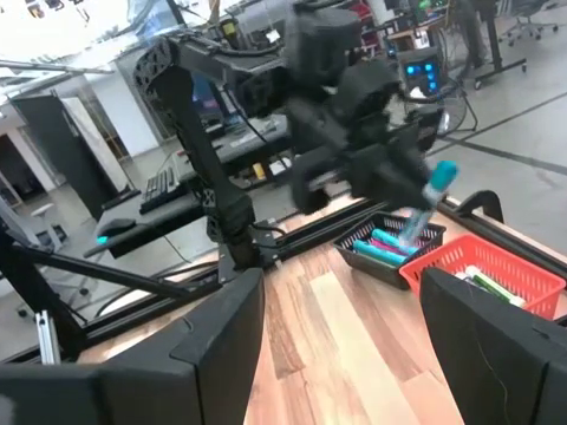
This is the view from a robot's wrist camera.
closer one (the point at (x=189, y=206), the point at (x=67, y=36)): The point at (x=189, y=206)
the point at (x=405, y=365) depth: 42 cm
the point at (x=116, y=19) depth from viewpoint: 414 cm
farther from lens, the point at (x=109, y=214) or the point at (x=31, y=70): The point at (x=31, y=70)
